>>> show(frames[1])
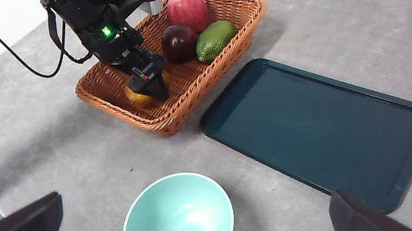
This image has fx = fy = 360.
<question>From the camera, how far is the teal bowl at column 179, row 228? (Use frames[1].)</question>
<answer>43.0 centimeters.</answer>
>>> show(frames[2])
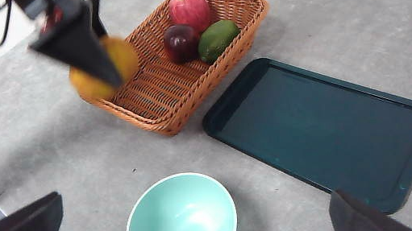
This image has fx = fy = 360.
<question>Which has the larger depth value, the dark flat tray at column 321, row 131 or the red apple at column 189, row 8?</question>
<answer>The red apple.</answer>
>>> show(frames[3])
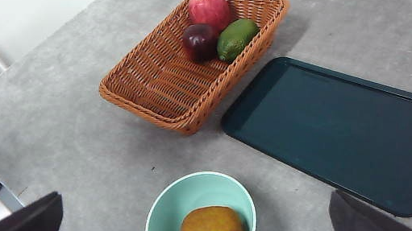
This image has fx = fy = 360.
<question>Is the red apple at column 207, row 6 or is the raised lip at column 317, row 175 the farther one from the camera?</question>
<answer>The red apple.</answer>
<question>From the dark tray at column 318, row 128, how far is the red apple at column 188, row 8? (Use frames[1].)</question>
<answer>28.7 centimeters.</answer>
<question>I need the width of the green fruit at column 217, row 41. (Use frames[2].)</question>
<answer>4.6 centimeters.</answer>
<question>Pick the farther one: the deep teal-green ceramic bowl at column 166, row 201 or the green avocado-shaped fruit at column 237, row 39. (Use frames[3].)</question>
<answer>The green avocado-shaped fruit.</answer>
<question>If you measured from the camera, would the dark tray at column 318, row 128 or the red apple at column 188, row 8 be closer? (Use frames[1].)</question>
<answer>The dark tray.</answer>
